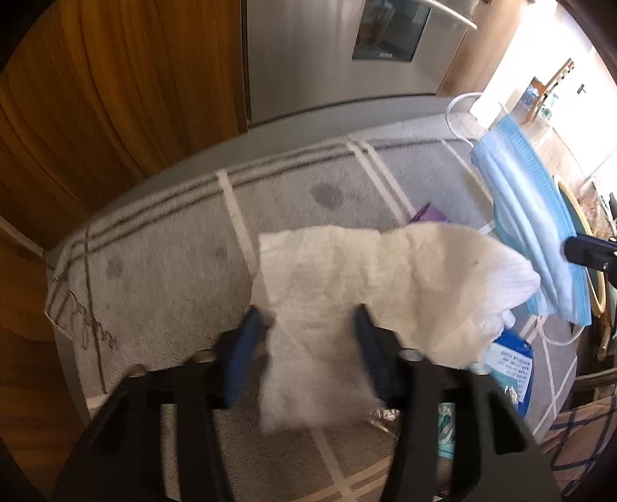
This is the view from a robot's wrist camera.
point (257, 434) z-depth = 108 millimetres
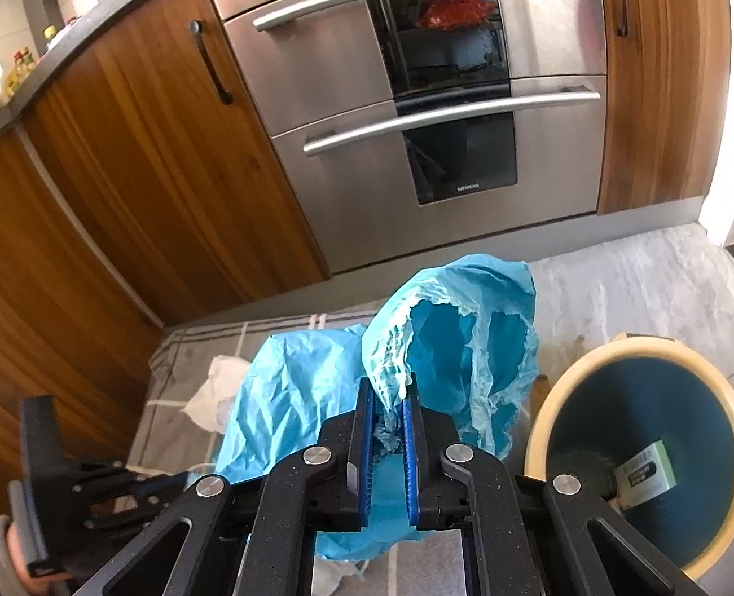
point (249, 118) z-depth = 465 millimetres
